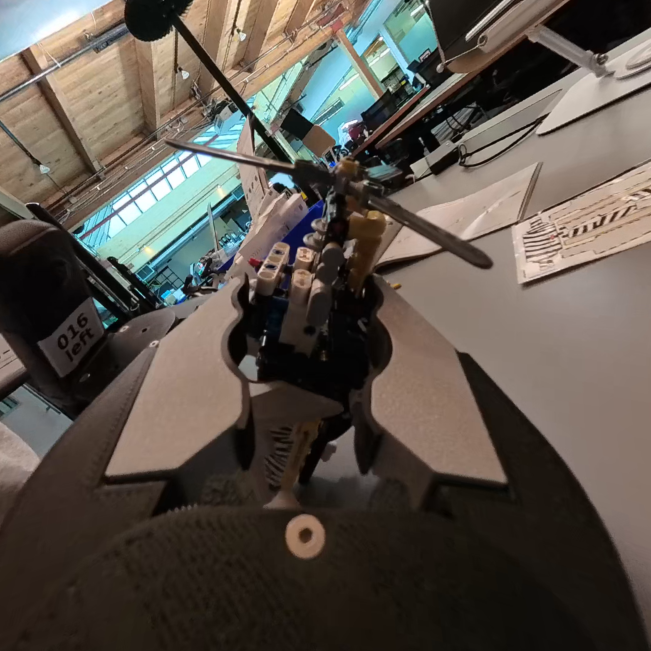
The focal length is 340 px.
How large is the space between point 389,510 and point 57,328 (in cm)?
19.6

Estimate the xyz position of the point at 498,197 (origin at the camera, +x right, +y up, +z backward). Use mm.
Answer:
(195, 147, -384)

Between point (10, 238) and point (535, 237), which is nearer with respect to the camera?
point (10, 238)

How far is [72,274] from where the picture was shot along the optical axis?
0.578ft

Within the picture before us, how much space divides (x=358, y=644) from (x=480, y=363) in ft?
0.670

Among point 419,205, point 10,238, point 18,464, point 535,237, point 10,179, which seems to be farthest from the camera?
point 10,179

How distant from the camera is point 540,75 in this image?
1.614 meters

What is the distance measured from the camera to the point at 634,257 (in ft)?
0.672

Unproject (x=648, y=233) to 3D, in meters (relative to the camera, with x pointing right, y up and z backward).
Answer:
(0.195, 0.057, -0.211)

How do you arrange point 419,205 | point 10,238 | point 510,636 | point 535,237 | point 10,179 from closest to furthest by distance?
point 510,636 → point 10,238 → point 535,237 → point 419,205 → point 10,179

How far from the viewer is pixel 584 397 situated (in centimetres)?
16.6

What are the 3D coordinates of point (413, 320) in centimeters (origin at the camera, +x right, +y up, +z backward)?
(2.7, 0.2, -10.5)

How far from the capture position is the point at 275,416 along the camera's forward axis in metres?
0.147

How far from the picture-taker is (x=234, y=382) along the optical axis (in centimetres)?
8.1

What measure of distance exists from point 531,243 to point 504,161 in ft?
0.831

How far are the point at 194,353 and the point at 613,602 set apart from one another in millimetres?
90

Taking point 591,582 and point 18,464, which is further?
point 18,464

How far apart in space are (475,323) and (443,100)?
6.694ft

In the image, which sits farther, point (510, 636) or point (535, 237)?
point (535, 237)

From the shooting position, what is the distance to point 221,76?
156.4cm

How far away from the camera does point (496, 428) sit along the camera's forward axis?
74mm

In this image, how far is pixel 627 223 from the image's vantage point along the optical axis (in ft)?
0.749

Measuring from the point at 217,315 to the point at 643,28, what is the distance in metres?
2.262
